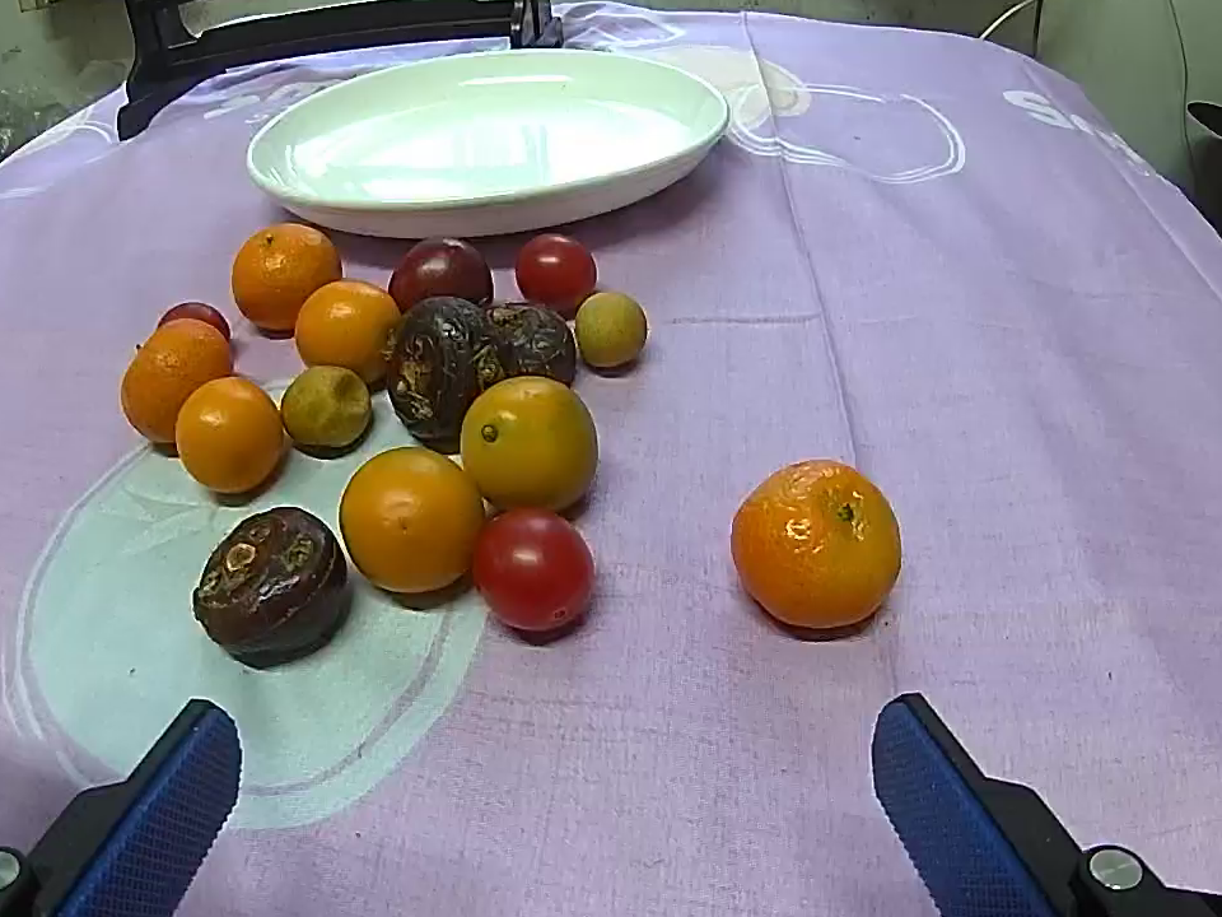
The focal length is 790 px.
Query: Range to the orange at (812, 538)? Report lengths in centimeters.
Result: 17.9
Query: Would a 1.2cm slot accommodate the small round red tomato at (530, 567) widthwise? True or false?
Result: false
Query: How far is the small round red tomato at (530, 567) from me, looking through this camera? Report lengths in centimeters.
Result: 18.3
